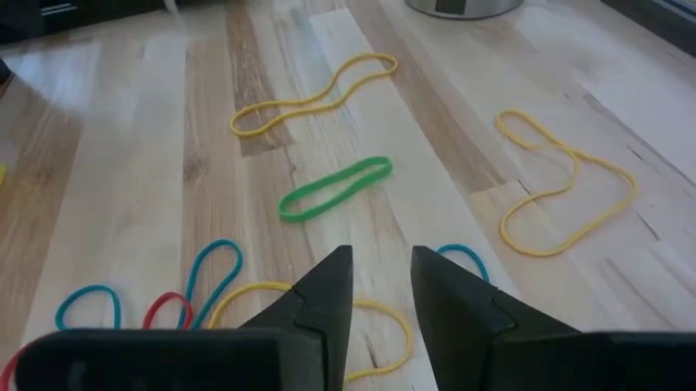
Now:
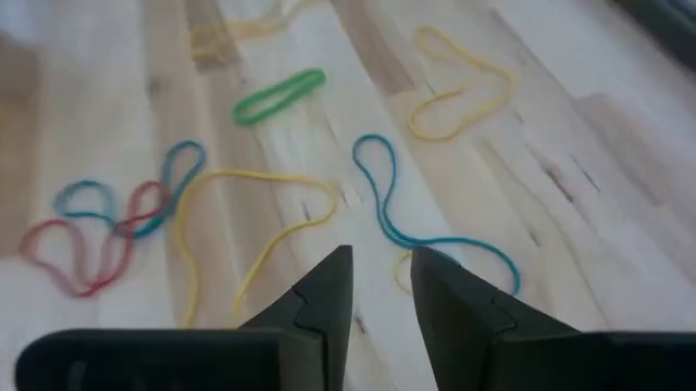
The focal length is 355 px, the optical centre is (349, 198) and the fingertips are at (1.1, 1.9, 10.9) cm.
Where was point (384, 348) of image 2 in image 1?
out of view
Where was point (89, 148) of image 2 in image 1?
[110, 241]
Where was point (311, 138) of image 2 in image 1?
[375, 242]
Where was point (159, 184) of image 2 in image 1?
[183, 296]
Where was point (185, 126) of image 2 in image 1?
[222, 222]
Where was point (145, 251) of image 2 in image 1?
out of view
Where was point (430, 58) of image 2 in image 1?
[519, 148]
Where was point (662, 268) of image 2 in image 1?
out of view
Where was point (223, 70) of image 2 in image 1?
[271, 154]
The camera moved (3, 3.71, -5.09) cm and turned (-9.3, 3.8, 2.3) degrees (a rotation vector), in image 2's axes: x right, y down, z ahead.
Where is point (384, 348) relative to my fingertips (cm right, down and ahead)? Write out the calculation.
In image 1: out of view, so can't triangulate
Depth: about 19.2 cm
Right of the camera = (x - centre x) * depth / focal length = (384 - 349) * 19.2 / 355 = 1.9 cm
Down from the camera = (y - centre y) * depth / focal length = (348 - 198) * 19.2 / 355 = 8.1 cm
Offset = (right, down, depth) - fingertips = (1.9, 8.1, 19.2) - (1.1, 1.9, 10.9) = (0.8, 6.2, 8.3) cm
Between the fingers? no
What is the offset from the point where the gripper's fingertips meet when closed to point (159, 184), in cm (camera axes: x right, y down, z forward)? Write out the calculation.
In image 1: (183, 296)
Lens distortion: small
Without the rotation = (183, 296) rotated by (9.3, -3.8, -2.3) degrees = (162, 245)
Disparity in y = 245 - 184 = 61 px
Pixels from centre = 245 - 198 = 47 px
Depth = (focal length * move down - pixels from centre * move ahead) / disparity = (355 * 3.71 - 47 * (-5.09)) / 61 = (1317.05 - (-239.23)) / 61 = 1556.28 / 61 = 25.5 cm
Right of the camera: about -13.8 cm
Down from the camera: about -1.0 cm
Offset = (right, down, depth) - fingertips = (-13.8, -1.0, 25.5) - (1.1, 1.9, 10.9) = (-14.9, -2.9, 14.6) cm
Between the fingers? no
